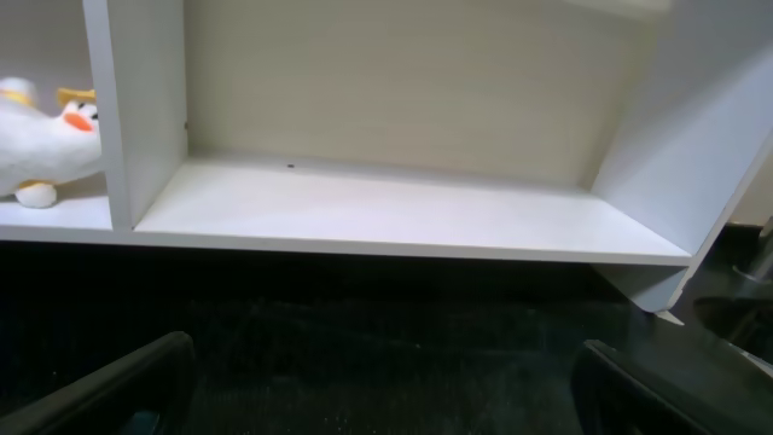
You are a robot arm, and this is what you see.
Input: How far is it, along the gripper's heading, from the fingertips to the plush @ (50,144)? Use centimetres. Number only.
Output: 20.2
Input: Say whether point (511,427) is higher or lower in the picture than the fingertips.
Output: lower
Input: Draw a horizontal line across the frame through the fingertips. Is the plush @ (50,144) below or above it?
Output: above
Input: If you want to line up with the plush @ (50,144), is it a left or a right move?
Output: left
